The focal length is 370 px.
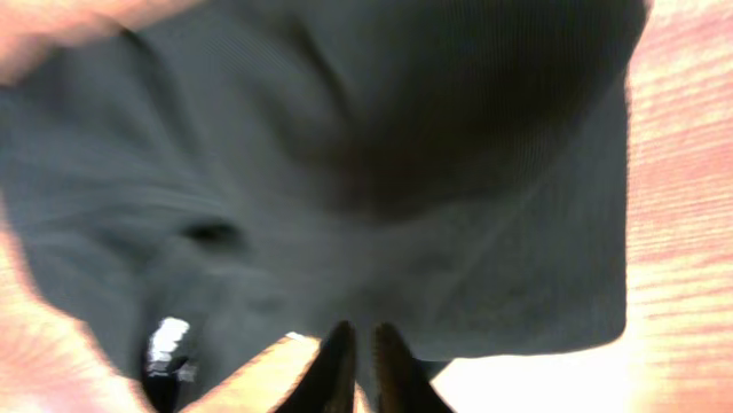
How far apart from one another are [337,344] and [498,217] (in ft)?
0.302

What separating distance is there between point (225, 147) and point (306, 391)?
0.358ft

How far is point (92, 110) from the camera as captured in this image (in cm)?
14.0

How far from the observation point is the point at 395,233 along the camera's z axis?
155 millimetres

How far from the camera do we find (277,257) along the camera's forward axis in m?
0.161

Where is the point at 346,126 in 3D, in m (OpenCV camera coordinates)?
(-0.006, -0.030, 0.141)

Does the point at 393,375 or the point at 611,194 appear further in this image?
the point at 611,194

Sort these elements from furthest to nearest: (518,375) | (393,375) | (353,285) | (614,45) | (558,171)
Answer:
(518,375)
(353,285)
(558,171)
(614,45)
(393,375)

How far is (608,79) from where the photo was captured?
0.121 m

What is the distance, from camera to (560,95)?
0.405 feet

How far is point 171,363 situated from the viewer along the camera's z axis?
21.0 cm

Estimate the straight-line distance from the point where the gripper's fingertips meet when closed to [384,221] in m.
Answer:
0.066

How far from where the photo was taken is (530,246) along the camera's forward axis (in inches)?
5.73

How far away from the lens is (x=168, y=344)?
208 millimetres

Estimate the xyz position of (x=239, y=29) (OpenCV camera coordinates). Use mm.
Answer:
(-45, -64, 135)

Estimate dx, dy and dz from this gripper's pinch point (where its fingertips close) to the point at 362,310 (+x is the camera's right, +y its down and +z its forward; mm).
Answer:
(0, 13, 75)

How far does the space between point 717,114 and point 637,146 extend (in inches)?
0.95

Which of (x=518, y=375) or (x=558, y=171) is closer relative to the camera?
(x=558, y=171)

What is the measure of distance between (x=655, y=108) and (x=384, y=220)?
0.348 feet

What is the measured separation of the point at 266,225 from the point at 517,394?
0.171 metres

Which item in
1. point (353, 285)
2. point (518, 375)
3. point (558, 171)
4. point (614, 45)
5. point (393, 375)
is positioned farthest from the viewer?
point (518, 375)

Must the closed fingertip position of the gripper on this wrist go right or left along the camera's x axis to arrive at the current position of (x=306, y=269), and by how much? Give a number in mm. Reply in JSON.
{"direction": "left", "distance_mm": 25}

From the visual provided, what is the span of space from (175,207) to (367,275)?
0.284 feet

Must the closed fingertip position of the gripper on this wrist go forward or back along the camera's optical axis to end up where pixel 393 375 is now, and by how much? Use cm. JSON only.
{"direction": "back", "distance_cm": 3.0}

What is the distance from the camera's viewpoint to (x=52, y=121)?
14.0 centimetres

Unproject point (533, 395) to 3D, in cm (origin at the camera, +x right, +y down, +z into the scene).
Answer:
(9.6, 10.7, 20.7)

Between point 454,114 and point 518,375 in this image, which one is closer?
point 454,114
